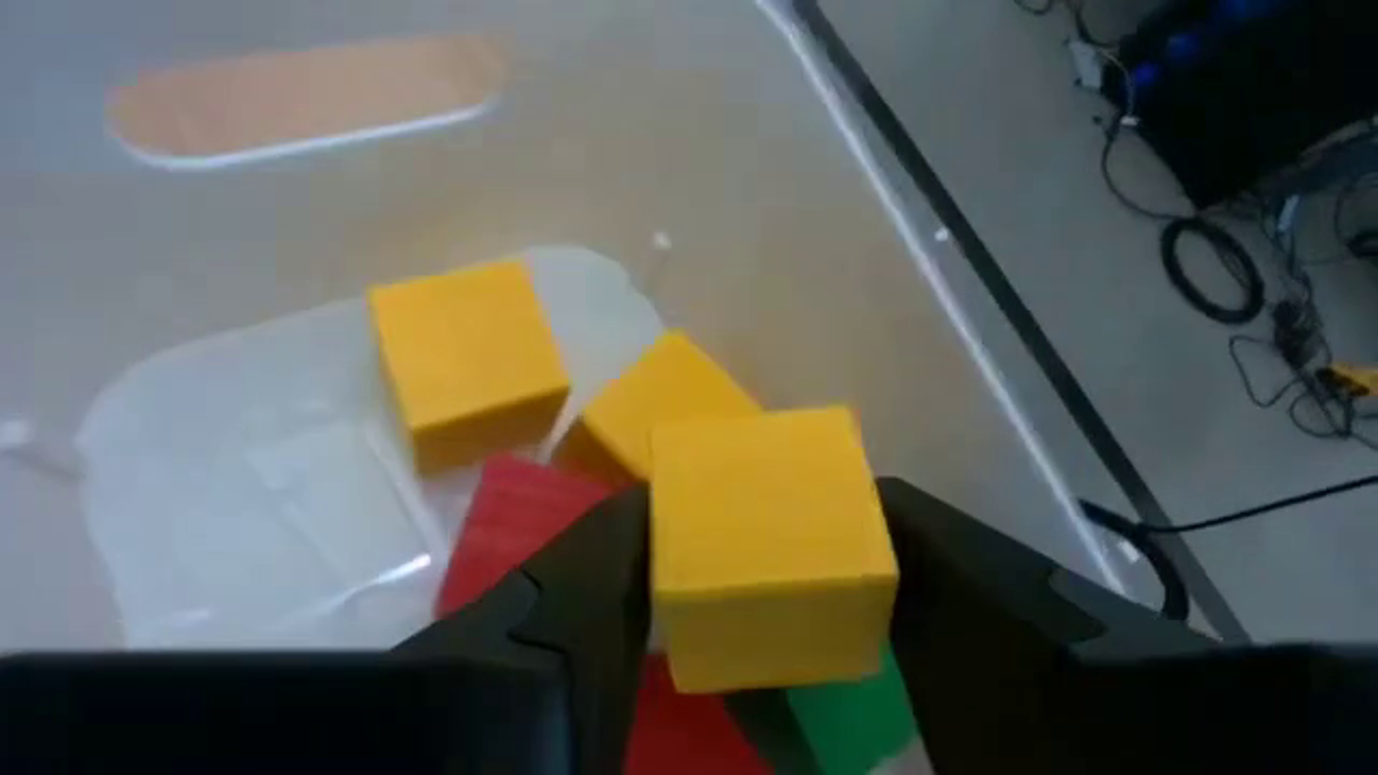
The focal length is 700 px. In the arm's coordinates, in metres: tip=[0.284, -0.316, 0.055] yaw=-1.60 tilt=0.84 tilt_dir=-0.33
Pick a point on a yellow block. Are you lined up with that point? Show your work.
Yellow block: pixel (771, 556)
Going straight down, the gripper lands at: (762, 508)
Gap right in the picture ≈ -0.008 m
Gap up in the picture ≈ -0.012 m
Picture right, in the arm's axes = (cos(yaw), sin(yaw)) = (cos(-1.60), sin(-1.60)) = (-0.029, -1.000)
Picture up, in the arm's axes = (-sin(yaw), cos(yaw)) = (1.000, -0.029)
Move = gap right × picture right + gap up × picture up = -0.008 × (-0.029, -1.000) + (-0.012) × (1.000, -0.029) = (-0.012, 0.008) m
Goal = tip + move = (0.284, -0.316) + (-0.012, 0.008) = (0.272, -0.308) m
Distance to move = √((-0.012)² + 0.008²) = 0.014 m
Lined up (within 0.02 m)? 0.014 < 0.02, so yes
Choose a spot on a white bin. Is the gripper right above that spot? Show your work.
White bin: pixel (662, 149)
Going straight down, the gripper lands at: (762, 508)
Gap right in the picture ≈ -0.016 m
Gap up in the picture ≈ 0.074 m
Picture right, in the arm's axes = (cos(yaw), sin(yaw)) = (cos(-1.60), sin(-1.60)) = (-0.029, -1.000)
Picture up, in the arm's axes = (-sin(yaw), cos(yaw)) = (1.000, -0.029)
Move = gap right × picture right + gap up × picture up = -0.016 × (-0.029, -1.000) + 0.074 × (1.000, -0.029) = (0.074, 0.014) m
Goal = tip + move = (0.284, -0.316) + (0.074, 0.014) = (0.358, -0.302) m
Distance to move = √(0.074² + 0.014²) = 0.075 m
Lined up (within 0.02 m)? 0.075 ≥ 0.02, so no
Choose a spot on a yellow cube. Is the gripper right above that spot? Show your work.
Yellow cube: pixel (677, 386)
Going straight down, the gripper lands at: (762, 508)
Gap right in the picture ≈ -0.007 m
Gap up in the picture ≈ 0.030 m
Picture right, in the arm's axes = (cos(yaw), sin(yaw)) = (cos(-1.60), sin(-1.60)) = (-0.029, -1.000)
Picture up, in the arm's axes = (-sin(yaw), cos(yaw)) = (1.000, -0.029)
Move = gap right × picture right + gap up × picture up = -0.007 × (-0.029, -1.000) + 0.030 × (1.000, -0.029) = (0.030, 0.006) m
Goal = tip + move = (0.284, -0.316) + (0.030, 0.006) = (0.314, -0.310) m
Distance to move = √(0.030² + 0.006²) = 0.031 m
Lined up (within 0.02 m)? 0.031 ≥ 0.02, so no
